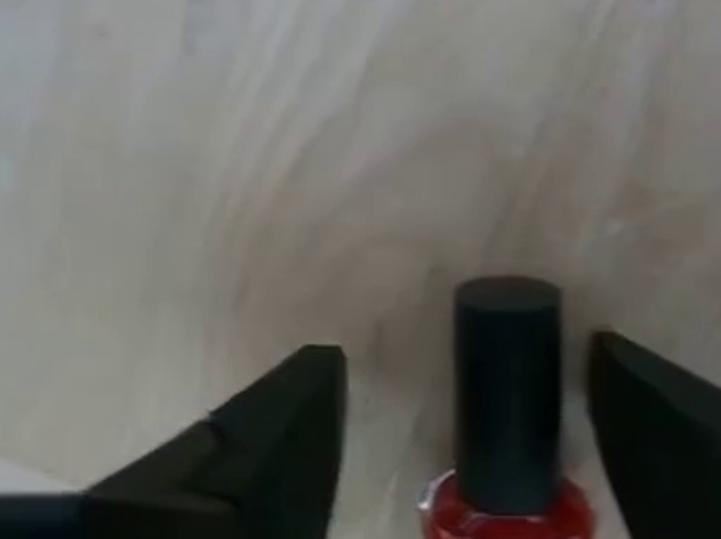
[INFO] the red nail polish bottle lateral offset: Right: 3 millimetres
[INFO] jaw tip to the cap at (506, 305) distance: 26 millimetres
[INFO] gripper-frame up/down to the red nail polish bottle: Down: 10 millimetres
